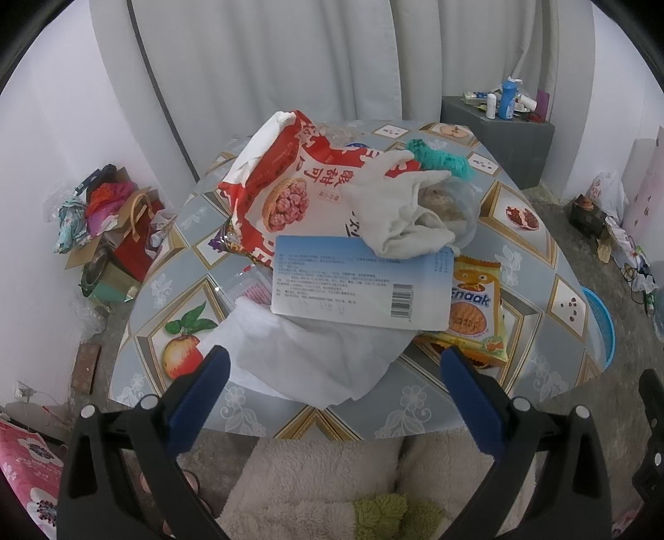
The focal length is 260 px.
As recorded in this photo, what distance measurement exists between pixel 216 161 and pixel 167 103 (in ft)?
2.91

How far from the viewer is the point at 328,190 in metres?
0.27

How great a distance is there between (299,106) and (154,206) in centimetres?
85.6

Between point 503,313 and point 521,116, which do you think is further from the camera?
point 521,116

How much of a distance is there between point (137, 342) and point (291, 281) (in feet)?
0.76

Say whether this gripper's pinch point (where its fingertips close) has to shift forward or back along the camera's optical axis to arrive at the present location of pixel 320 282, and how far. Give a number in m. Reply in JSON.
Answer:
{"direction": "forward", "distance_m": 0.080}

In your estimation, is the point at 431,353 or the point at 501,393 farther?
the point at 431,353

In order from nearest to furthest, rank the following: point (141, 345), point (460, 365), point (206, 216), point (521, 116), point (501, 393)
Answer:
1. point (501, 393)
2. point (460, 365)
3. point (141, 345)
4. point (206, 216)
5. point (521, 116)

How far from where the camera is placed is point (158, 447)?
0.146 feet

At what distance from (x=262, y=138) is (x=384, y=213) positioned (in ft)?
0.43

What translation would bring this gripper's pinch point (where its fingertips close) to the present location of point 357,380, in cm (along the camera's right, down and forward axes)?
(2.2, 5.0, 7.1)

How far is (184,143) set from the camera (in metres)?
1.07

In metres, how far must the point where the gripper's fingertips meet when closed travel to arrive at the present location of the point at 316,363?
0.10

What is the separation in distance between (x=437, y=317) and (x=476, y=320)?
0.154 feet

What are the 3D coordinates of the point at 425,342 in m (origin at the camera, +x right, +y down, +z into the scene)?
(0.083, 0.055, 0.208)

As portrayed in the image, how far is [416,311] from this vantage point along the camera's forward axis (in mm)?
186

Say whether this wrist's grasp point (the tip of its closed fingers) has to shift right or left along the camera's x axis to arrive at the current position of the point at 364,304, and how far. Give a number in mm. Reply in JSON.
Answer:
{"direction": "right", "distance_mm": 26}

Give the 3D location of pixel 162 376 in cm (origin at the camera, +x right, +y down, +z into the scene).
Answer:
(-18.7, 10.6, 22.1)

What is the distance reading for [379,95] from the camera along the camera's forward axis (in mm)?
887

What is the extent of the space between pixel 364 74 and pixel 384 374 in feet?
3.74

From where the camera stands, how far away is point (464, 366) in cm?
8.5

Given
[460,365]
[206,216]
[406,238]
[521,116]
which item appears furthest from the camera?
[521,116]

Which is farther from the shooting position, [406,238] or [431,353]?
[431,353]

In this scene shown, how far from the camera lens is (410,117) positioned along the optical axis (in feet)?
3.12

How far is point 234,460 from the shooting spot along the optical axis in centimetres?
60.6

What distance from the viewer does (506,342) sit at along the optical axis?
17.8cm

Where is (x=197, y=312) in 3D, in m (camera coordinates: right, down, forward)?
(-0.157, 0.038, 0.268)
